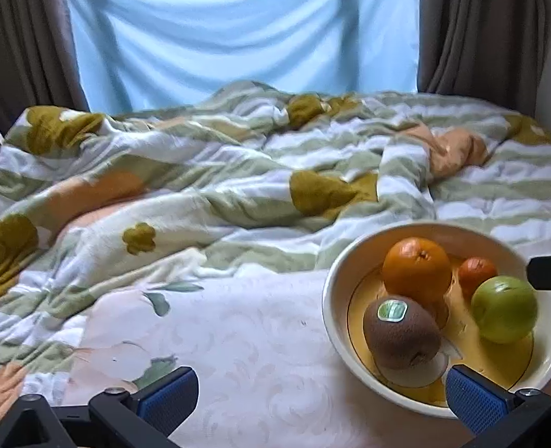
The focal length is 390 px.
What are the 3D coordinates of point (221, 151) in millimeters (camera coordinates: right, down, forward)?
(-126, -167, 881)

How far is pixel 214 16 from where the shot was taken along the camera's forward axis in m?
1.270

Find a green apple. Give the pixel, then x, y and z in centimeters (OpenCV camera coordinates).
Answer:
(504, 309), at (16.4, 5.7, 23.9)

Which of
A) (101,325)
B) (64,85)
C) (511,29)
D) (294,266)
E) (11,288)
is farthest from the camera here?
(64,85)

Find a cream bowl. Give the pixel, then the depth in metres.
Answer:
[337,283], 0.303 metres

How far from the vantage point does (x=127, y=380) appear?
285 millimetres

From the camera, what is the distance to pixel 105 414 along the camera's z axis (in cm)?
7.9

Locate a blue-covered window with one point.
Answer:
(243,28)

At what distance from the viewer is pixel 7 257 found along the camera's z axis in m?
0.738

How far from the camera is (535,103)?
114.2cm

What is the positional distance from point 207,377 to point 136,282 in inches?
16.07

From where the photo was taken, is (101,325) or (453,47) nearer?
(101,325)

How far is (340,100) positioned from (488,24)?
0.630 m

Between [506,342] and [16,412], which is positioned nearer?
[16,412]

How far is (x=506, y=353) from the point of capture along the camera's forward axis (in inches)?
9.92

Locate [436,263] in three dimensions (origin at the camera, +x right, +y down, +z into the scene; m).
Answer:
(0.124, 0.029, 0.281)

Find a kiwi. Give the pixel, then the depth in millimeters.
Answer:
(402, 332), 240 millimeters

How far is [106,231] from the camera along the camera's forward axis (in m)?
0.694

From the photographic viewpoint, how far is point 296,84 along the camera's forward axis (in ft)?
4.667

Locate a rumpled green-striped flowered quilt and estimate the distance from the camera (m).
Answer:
[217, 189], 0.768 m

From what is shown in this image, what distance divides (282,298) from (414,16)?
4.497ft

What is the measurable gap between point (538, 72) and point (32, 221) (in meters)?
1.590
